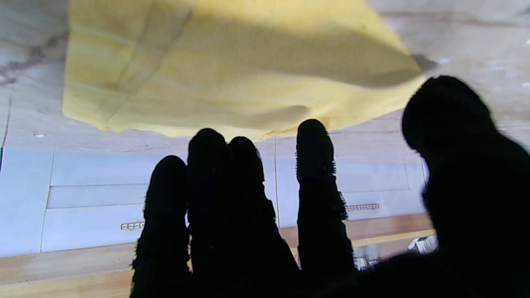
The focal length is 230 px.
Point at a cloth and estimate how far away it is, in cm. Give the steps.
Pixel: (232, 66)
Edges: (65, 70), (422, 70)
Span in pixels = 422 - 65 = 357 px
Physical span ~ 14.2 cm
Depth = focal length * physical span / span in pixels = 230 * 14.2 / 357 = 9.1 cm
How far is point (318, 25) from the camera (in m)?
0.07
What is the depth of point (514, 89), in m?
0.10
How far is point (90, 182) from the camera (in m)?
0.28
